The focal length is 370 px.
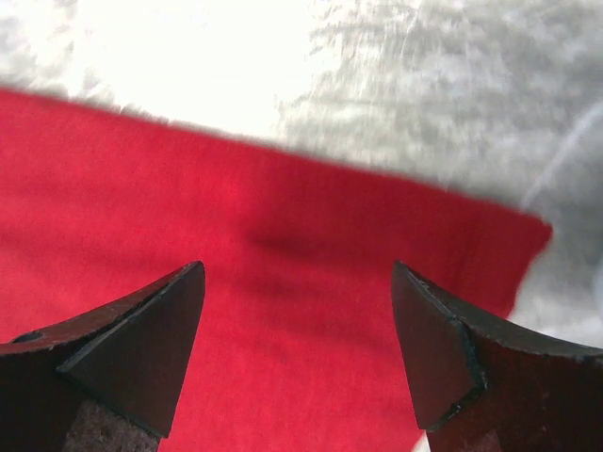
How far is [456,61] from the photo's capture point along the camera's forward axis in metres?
0.134

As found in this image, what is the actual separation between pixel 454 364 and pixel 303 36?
12.2 centimetres

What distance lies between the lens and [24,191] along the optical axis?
18.4 centimetres

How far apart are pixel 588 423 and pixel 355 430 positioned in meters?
0.182

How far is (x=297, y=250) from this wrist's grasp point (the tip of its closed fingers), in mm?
25

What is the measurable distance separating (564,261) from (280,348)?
138 millimetres

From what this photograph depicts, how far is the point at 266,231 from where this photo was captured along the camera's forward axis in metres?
0.172

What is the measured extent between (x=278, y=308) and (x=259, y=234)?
1.60 inches

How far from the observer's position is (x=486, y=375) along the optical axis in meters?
0.067

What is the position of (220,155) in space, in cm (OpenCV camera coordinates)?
(-3.9, -3.0, 16.2)

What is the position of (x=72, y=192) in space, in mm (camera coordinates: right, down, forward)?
(-116, -16, 180)

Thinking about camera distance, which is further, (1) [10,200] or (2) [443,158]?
(1) [10,200]

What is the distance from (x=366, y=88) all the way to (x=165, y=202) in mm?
104

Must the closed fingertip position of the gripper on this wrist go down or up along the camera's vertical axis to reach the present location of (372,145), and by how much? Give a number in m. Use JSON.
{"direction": "up", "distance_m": 0.050}

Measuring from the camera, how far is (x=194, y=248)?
18.1 centimetres

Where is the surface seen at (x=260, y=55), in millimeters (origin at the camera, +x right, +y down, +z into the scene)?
(-19, -66, 144)

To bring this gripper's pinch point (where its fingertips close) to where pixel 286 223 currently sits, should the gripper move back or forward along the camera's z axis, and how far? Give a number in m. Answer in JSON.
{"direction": "forward", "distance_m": 0.020}

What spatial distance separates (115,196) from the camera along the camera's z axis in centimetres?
17.7

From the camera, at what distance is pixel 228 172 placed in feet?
0.537

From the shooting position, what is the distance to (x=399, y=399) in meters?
0.194

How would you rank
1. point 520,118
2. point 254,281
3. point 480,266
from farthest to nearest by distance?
point 254,281, point 480,266, point 520,118

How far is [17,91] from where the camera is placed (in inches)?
6.49

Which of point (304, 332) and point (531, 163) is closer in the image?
point (531, 163)

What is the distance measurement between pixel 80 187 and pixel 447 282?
17.9 centimetres

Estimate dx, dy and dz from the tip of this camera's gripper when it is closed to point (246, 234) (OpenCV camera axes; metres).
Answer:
(-0.024, -0.013, 0.025)

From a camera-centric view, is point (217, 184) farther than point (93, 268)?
No

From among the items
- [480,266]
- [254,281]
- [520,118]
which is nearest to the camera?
[520,118]
